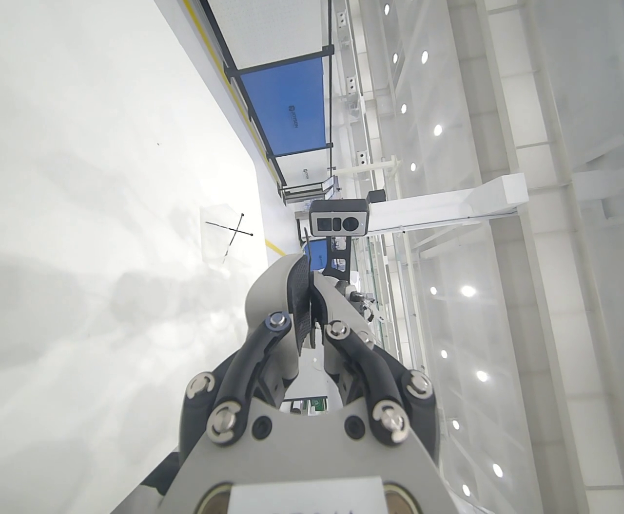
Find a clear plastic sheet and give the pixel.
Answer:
(214, 219)

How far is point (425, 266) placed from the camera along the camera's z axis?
5047 millimetres

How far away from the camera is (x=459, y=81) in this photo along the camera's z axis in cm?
344.5

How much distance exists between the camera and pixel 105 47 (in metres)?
0.212

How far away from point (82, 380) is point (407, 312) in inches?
228.67

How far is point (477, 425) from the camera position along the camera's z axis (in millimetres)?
3685

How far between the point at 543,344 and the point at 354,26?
660.9 cm

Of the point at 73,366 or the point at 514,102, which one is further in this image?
the point at 514,102

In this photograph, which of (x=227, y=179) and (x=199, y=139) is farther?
(x=227, y=179)

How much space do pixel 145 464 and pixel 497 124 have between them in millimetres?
4861

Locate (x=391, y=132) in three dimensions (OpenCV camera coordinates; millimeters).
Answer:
(1828, -3134, 4875)

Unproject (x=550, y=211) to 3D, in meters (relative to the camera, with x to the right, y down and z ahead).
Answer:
(3.131, -0.792, 2.782)

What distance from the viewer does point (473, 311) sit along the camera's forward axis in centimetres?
375.8

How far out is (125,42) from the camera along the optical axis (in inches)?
9.41

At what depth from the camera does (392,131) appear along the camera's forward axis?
487.2 cm

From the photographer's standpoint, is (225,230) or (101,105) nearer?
(101,105)

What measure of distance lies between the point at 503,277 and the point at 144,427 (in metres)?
4.418

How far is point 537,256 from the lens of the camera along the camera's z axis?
2.741 metres
